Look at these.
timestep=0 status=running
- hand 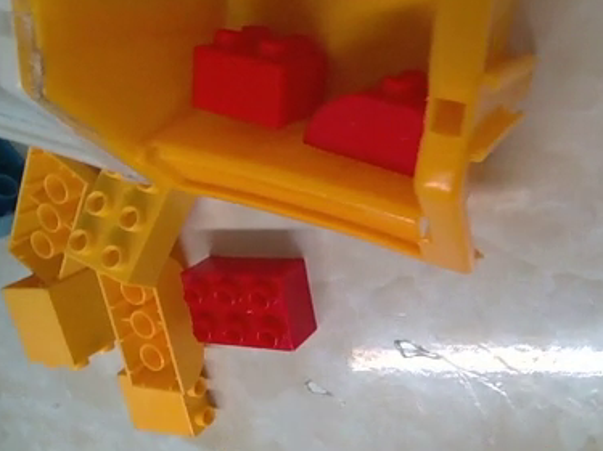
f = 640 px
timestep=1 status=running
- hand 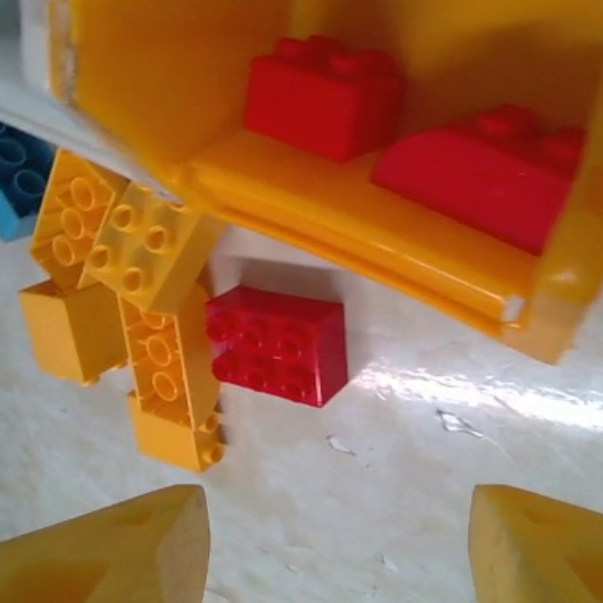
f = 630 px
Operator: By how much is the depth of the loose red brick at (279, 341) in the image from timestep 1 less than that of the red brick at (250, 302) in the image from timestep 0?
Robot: 3.2 cm
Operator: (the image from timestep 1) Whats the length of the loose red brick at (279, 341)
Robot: roughly 5.1 cm
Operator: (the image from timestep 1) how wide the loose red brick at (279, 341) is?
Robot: roughly 3.6 cm
